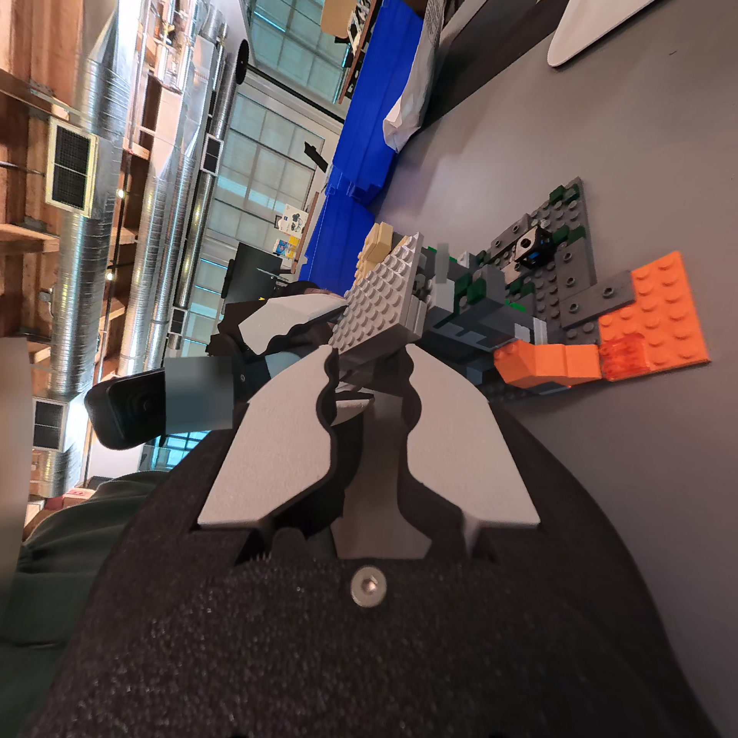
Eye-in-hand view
### Give me the range from the camera to the brick build at [539, 295].
1: 0.277 metres
2: 0.174 metres
3: 0.109 metres
2

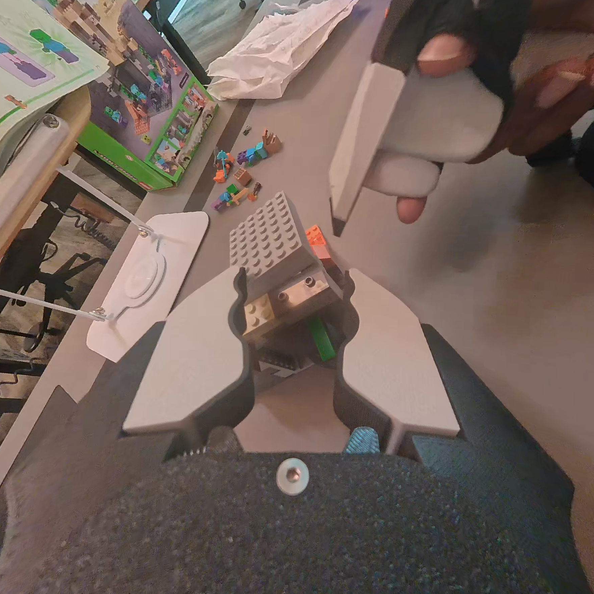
### Give me the range from the camera to pixel [223, 35].
1: 5.417 metres
2: 2.744 metres
2

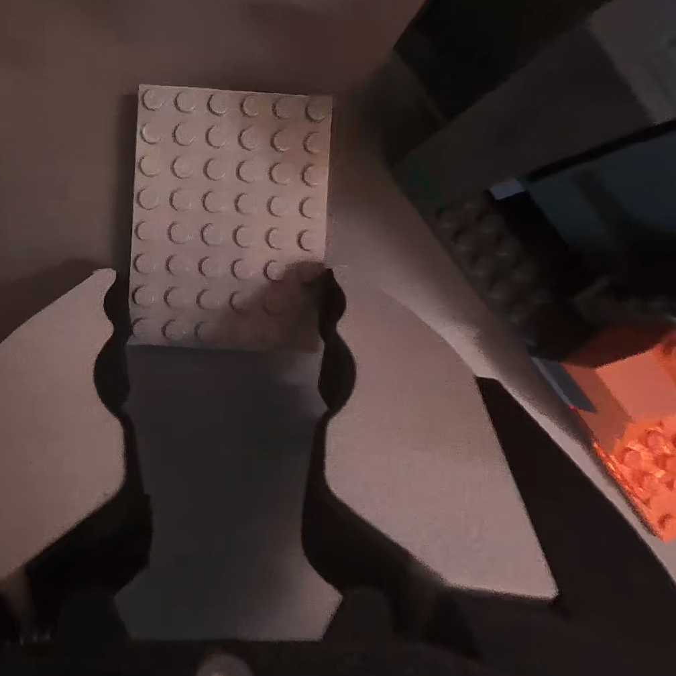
### Give me the range from the camera to pixel [233, 55].
1: 0.067 metres
2: 0.290 metres
3: 0.140 metres
4: 0.033 metres
3

